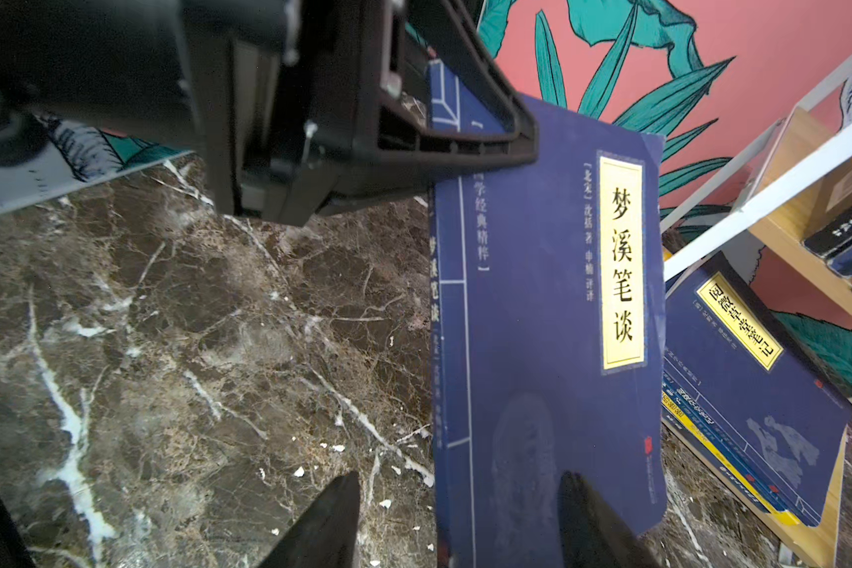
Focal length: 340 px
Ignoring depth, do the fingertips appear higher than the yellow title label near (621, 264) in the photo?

no

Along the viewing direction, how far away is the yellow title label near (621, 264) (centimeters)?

16.6

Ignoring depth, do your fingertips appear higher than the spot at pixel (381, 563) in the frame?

yes

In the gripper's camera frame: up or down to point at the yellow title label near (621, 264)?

up

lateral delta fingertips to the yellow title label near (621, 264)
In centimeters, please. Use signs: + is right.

8.4

